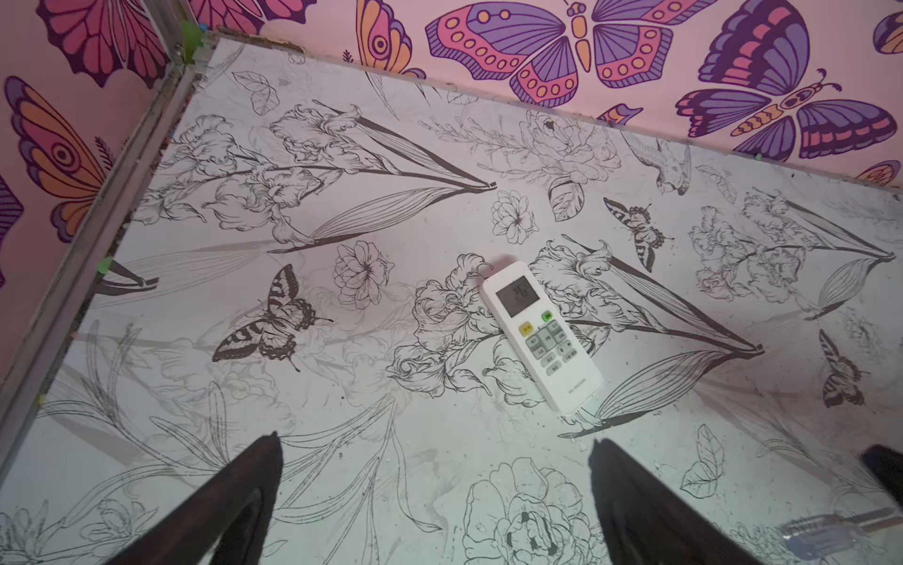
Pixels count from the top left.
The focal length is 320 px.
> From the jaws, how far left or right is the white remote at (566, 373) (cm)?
Right: 12.1cm.
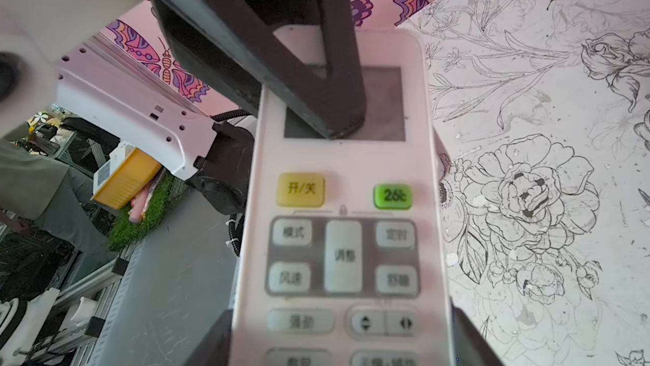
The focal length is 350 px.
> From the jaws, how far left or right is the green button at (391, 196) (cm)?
Right: 1.6cm.
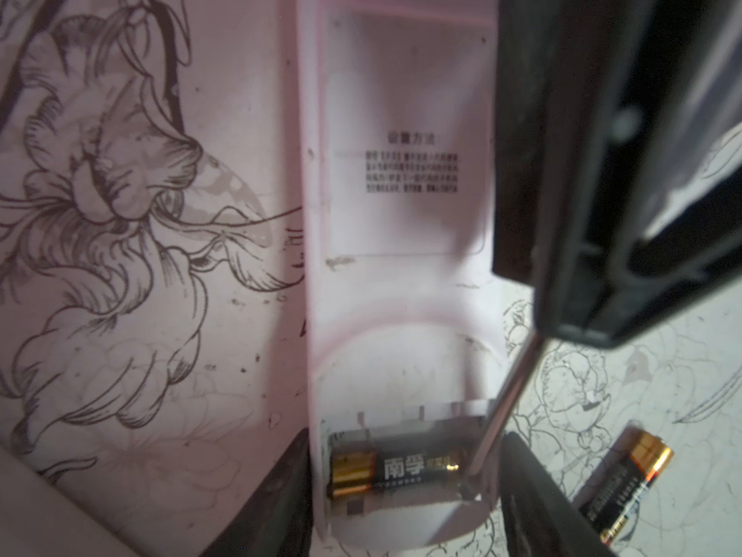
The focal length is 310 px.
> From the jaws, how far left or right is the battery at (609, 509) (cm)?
Right: 7.1cm.
